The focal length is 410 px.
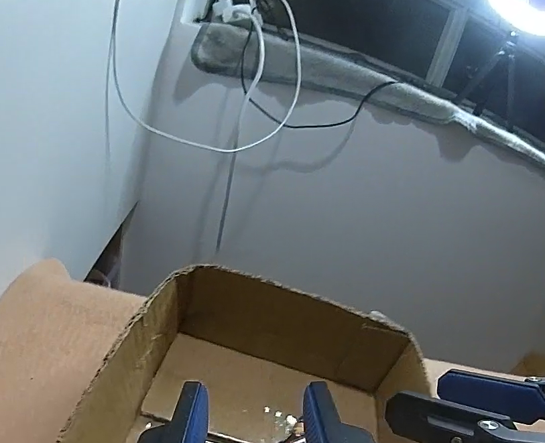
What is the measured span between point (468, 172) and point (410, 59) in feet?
2.63

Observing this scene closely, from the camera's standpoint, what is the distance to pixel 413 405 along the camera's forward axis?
141mm

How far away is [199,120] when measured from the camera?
25.38 inches

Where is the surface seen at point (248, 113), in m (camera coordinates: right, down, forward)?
(-0.037, -0.171, 0.637)

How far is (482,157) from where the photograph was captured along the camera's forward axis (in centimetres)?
65.4

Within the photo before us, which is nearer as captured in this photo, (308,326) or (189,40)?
(308,326)

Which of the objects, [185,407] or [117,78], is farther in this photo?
[117,78]

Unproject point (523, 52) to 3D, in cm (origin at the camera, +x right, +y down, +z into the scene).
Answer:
(90.4, -65.2, 121.3)

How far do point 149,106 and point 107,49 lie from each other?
0.23 metres

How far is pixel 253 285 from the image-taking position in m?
0.26

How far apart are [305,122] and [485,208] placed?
36.6 centimetres

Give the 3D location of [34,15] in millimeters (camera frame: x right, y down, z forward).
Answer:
(-154, -146, 219)

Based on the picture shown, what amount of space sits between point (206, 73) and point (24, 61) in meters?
0.40

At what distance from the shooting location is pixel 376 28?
1257 millimetres

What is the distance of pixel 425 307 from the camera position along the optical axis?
78.8cm

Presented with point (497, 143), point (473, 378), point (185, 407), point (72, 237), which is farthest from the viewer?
point (497, 143)

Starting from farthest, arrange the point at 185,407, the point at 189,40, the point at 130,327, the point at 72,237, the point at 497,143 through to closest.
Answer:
the point at 497,143, the point at 189,40, the point at 72,237, the point at 130,327, the point at 185,407

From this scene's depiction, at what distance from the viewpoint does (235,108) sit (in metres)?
0.63

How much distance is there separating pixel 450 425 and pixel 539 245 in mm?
772

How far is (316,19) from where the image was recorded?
125.7cm

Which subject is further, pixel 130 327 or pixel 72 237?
pixel 72 237

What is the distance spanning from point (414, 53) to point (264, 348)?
1.31 metres

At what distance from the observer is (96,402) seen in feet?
0.54
